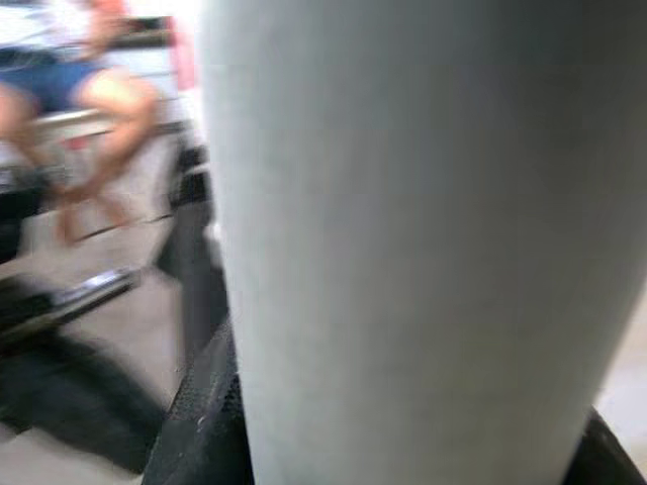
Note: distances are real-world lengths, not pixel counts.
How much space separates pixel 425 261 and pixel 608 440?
45 mm

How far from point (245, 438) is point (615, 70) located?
0.220 ft

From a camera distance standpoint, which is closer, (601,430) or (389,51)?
(389,51)

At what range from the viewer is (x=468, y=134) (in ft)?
0.138

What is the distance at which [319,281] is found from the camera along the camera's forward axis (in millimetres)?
50

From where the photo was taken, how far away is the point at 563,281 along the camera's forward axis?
0.048 meters

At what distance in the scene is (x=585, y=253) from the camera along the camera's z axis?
0.157 feet

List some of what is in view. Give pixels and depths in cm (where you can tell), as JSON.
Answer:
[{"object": "leg", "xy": [425, 243], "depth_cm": 4.6}, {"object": "blurred seated person", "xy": [90, 72]}]

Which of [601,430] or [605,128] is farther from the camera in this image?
[601,430]

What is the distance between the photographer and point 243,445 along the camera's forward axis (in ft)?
0.206

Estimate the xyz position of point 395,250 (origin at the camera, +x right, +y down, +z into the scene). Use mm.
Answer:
(8, 1, 47)

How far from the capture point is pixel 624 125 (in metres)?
0.043

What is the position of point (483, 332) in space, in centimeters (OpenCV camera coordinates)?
(1.9, 1.1, 4.9)

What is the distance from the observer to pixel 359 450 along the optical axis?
59 millimetres

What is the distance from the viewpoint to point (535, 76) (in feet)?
0.133
